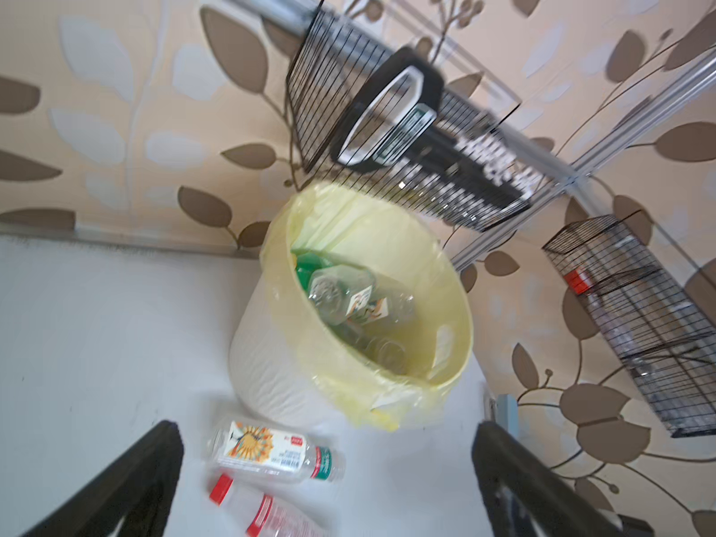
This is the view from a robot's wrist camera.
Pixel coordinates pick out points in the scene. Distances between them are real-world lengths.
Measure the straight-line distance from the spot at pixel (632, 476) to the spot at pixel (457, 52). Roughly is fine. 84 cm
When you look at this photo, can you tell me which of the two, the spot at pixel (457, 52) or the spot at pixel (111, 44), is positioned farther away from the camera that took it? the spot at pixel (457, 52)
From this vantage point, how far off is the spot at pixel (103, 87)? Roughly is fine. 32 cm
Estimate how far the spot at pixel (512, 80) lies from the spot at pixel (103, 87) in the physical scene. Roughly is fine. 59 cm
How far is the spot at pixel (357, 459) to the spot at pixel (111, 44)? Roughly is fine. 64 cm
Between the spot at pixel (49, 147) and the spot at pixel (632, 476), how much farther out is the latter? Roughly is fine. 32 cm
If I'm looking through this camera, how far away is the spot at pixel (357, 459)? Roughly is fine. 53 cm
